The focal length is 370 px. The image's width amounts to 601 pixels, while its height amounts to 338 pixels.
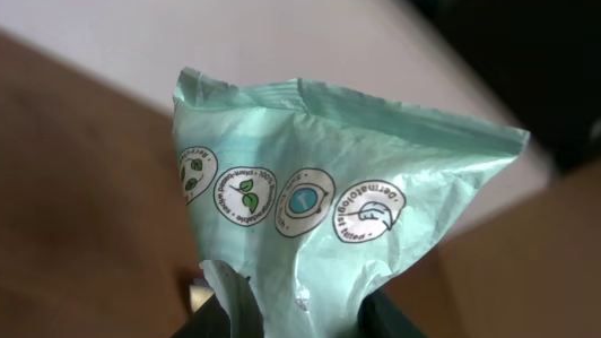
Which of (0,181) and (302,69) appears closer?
(0,181)

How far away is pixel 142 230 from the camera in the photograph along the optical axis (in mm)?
478

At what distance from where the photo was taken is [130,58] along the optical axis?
21.39 inches

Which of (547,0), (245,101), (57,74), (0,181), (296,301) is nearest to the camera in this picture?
(296,301)

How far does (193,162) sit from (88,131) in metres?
0.486

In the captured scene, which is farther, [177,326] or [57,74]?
[57,74]

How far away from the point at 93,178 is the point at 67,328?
0.184 m

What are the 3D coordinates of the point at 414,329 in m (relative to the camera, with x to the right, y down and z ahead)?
(0.021, 0.030, 0.068)

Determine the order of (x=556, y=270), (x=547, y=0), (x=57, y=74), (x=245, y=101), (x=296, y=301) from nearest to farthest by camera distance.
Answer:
1. (x=296, y=301)
2. (x=245, y=101)
3. (x=57, y=74)
4. (x=547, y=0)
5. (x=556, y=270)

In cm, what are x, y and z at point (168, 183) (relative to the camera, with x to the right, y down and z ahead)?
(-19.7, 2.2, 54.5)

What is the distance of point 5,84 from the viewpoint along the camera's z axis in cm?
45.0

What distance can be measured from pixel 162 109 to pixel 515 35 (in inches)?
24.90

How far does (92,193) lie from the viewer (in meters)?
0.455

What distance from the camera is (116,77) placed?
567mm

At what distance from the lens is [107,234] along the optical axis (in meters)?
0.443

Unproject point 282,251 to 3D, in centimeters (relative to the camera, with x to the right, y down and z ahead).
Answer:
(-0.4, 1.7, 7.6)

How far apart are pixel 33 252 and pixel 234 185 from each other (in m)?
0.403

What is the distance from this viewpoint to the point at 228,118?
3.72 inches

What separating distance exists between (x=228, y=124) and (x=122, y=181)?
1.505ft

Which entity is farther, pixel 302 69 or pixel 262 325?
pixel 302 69

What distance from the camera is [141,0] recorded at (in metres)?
0.483

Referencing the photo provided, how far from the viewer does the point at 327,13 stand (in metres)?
0.524

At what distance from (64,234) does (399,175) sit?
0.443 m
